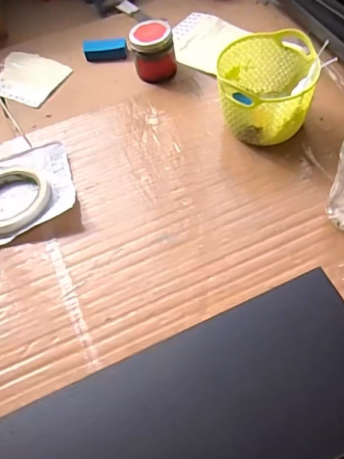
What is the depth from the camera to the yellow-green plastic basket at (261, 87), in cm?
62.1
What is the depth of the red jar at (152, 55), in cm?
71.6
